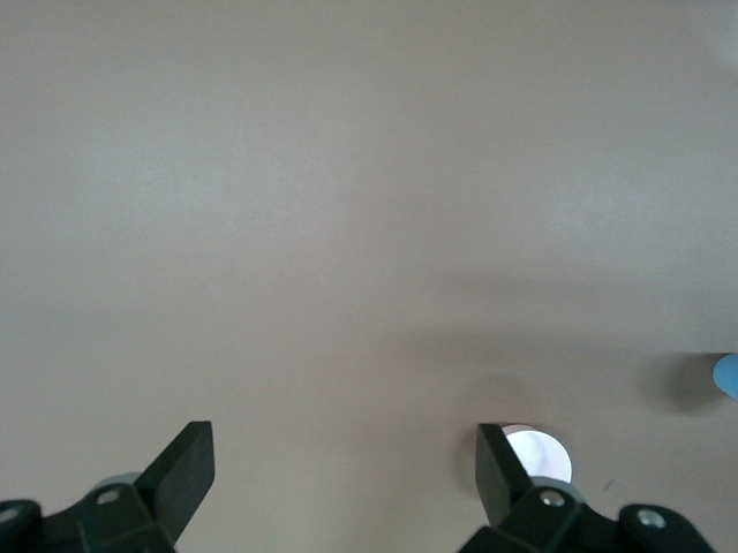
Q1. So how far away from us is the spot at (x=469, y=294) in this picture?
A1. 59.1 centimetres

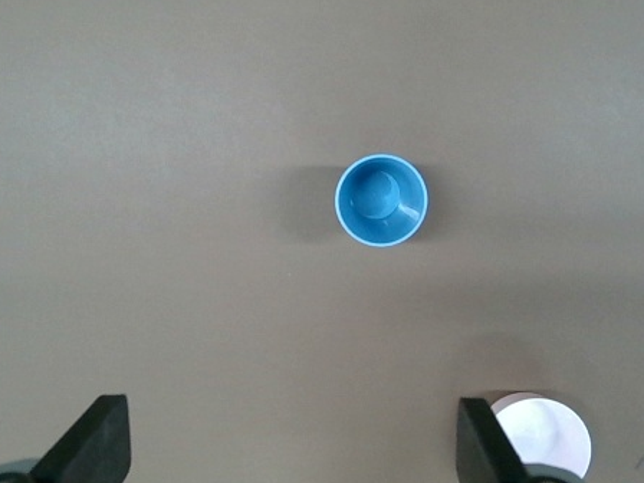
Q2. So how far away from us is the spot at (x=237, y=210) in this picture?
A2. 61.1 centimetres

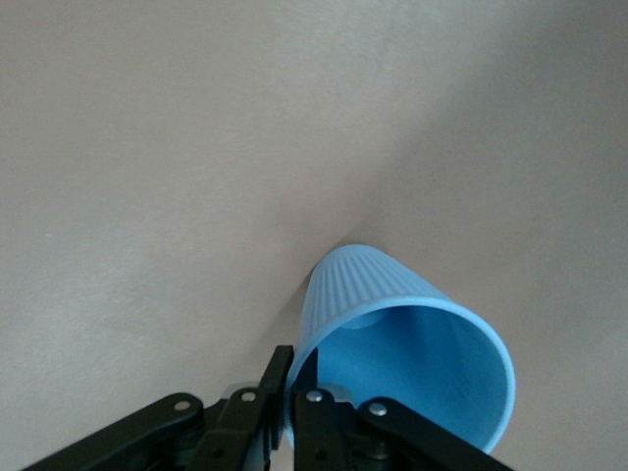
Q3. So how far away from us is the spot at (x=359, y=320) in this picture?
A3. 22.9 centimetres

